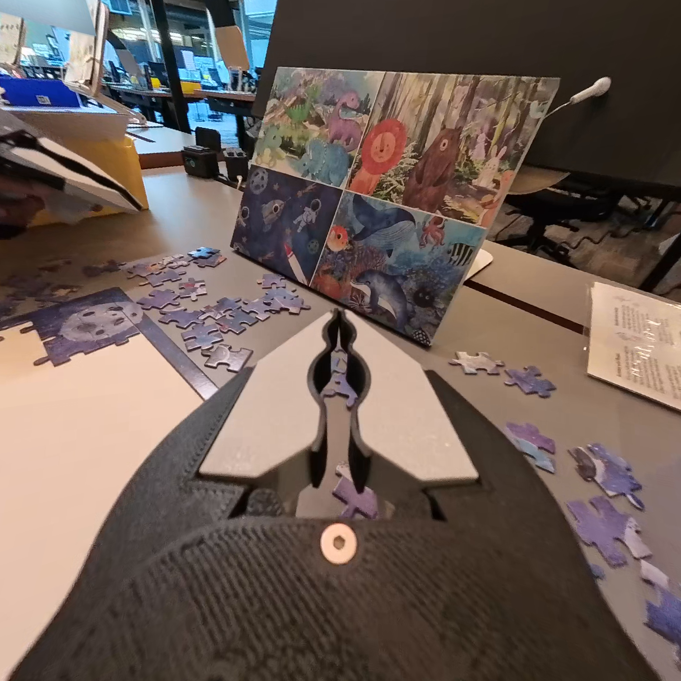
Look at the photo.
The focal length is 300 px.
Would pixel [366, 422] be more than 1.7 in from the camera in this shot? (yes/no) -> Yes.
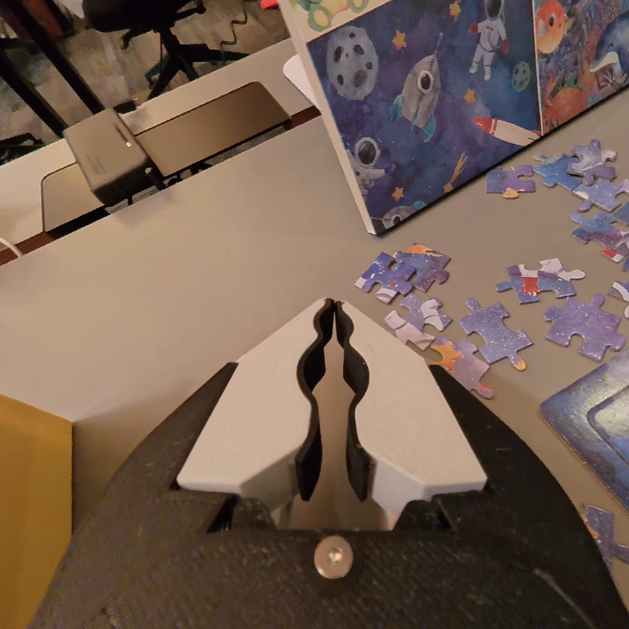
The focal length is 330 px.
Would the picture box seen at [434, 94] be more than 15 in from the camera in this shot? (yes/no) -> No.
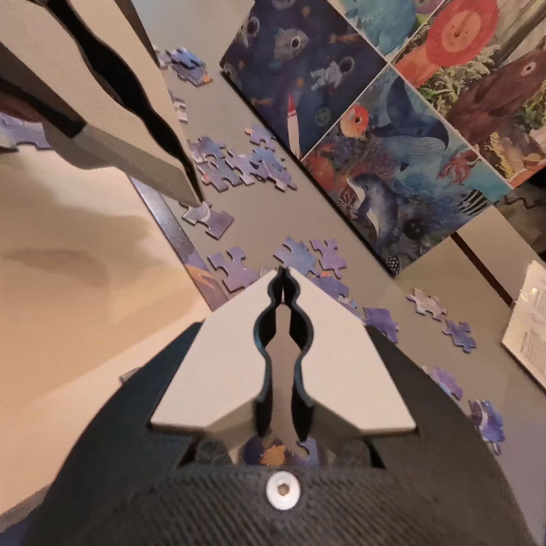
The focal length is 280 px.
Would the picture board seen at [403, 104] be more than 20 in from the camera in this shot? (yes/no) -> No.
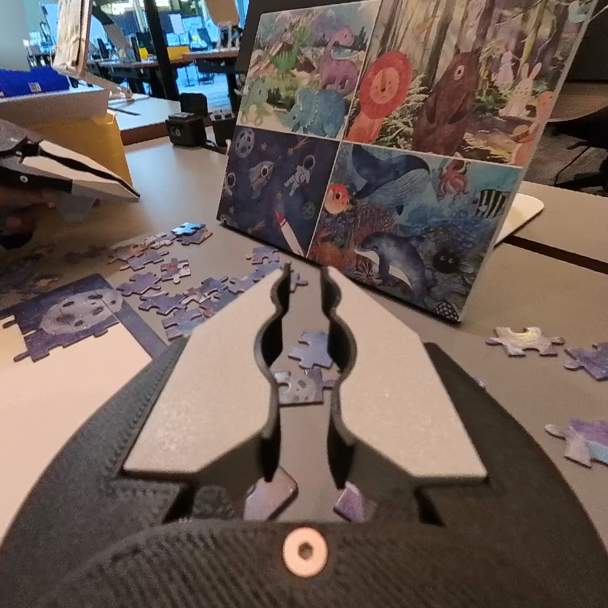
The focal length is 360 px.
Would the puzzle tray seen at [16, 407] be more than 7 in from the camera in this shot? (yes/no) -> Yes.
